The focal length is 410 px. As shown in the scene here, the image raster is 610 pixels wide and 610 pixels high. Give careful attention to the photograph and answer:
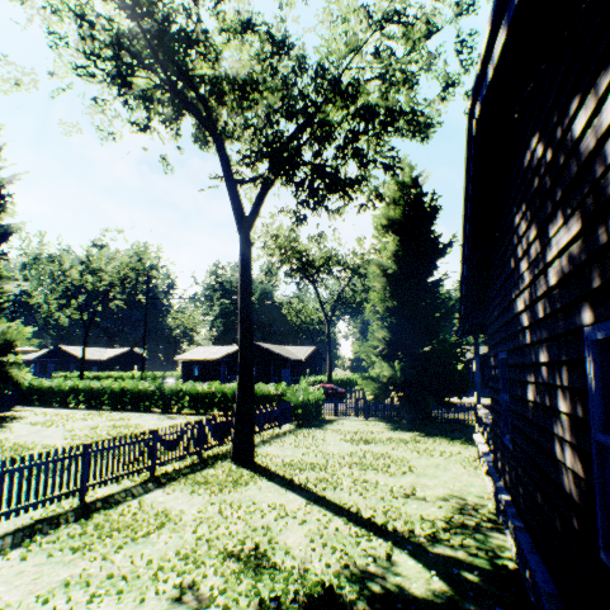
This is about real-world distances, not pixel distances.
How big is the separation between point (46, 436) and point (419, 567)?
18419 millimetres

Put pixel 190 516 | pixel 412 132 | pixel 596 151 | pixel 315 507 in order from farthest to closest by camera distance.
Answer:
1. pixel 412 132
2. pixel 315 507
3. pixel 190 516
4. pixel 596 151

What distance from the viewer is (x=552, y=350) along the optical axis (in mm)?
3890

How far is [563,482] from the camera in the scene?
3.60 metres

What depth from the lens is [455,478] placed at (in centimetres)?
1192

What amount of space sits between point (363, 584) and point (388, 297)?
1893 cm

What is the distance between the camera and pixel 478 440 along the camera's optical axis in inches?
485

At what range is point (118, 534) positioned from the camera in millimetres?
7811

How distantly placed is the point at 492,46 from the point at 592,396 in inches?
115

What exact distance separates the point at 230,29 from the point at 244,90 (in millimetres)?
3472

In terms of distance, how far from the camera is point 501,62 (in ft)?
11.4

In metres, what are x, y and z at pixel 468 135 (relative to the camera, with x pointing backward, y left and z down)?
(-5.79, -2.32, -2.39)

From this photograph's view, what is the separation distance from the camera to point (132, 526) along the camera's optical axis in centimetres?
818

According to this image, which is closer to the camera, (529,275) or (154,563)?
(529,275)

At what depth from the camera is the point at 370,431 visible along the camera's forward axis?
67.5 feet

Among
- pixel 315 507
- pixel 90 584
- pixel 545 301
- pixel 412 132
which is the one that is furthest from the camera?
pixel 412 132

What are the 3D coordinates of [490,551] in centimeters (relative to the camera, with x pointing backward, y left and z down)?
(-713, -335, 445)

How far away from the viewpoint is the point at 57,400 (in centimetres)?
3245

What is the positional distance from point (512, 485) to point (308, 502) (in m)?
4.92

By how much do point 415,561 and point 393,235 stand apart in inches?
860

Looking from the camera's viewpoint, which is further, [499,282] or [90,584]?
[499,282]

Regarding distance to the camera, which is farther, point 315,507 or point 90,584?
point 315,507

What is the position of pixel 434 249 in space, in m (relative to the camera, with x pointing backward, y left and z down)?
(-23.89, -7.65, -3.23)
